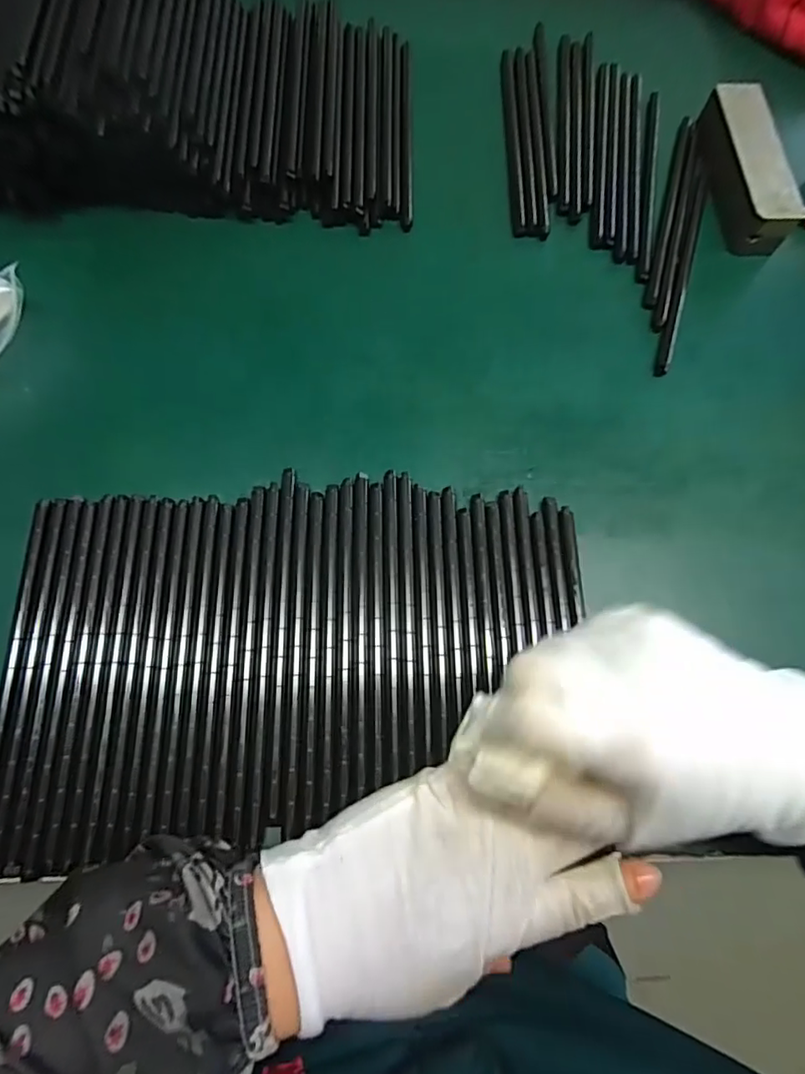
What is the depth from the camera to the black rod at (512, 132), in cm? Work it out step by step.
Opposite edges: (506, 49), (519, 237)
Actual size across the line of sight ≈ 13.4 cm
Size in the image = sqrt((519 - 506)^2 + (237 - 49)^2) = 188 px
Focal length ≈ 550 px
Distance from the camera = focal length * actual size / size in the image = 550 * 13.4 / 188 = 39.2 cm
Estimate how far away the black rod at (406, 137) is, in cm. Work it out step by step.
Opposite edges: (403, 48), (407, 232)
Actual size across the line of sight ≈ 13.0 cm
Size in the image = sqrt((407 - 403)^2 + (232 - 48)^2) = 184 px
Distance from the camera = focal length * actual size / size in the image = 550 * 13.0 / 184 = 38.9 cm
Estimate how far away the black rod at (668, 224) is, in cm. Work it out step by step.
Opposite edges: (690, 117), (651, 309)
Actual size across the line of sight ≈ 13.2 cm
Size in the image = sqrt((690 - 651)^2 + (309 - 117)^2) = 196 px
Distance from the camera = focal length * actual size / size in the image = 550 * 13.2 / 196 = 37.0 cm
